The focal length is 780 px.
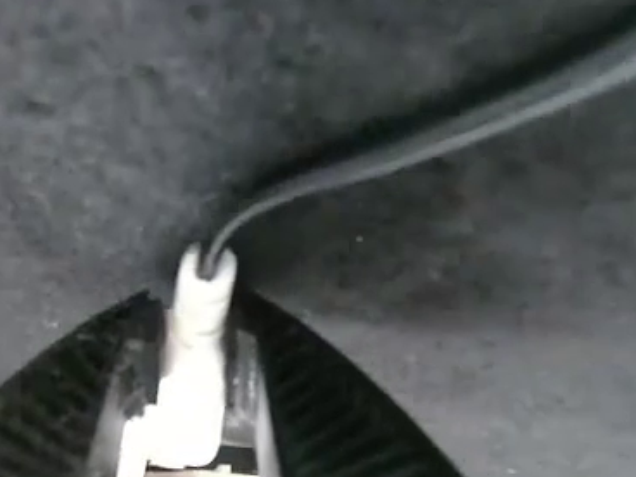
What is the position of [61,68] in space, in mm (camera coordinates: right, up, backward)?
(-27, 18, -79)

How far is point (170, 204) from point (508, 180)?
0.138ft

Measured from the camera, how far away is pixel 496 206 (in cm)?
9.3

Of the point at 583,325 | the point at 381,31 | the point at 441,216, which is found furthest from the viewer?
the point at 583,325

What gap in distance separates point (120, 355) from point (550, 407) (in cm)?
8.0

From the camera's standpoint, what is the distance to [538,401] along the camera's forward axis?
147 mm

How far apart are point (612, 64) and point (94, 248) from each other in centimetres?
7.6

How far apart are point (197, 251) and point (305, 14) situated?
0.050m

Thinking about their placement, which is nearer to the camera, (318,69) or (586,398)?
(318,69)

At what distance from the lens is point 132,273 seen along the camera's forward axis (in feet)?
0.392

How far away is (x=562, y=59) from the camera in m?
0.072

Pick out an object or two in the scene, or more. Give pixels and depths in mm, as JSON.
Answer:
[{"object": "white plug", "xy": [194, 382], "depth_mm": 128}]

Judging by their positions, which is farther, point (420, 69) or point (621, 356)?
point (621, 356)

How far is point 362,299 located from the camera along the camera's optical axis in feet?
0.397

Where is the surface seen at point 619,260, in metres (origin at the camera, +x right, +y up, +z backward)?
(0.036, -0.003, -0.101)

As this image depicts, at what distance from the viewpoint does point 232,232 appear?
4.13 inches

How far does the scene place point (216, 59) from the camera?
76 millimetres

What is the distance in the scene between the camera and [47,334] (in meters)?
0.151
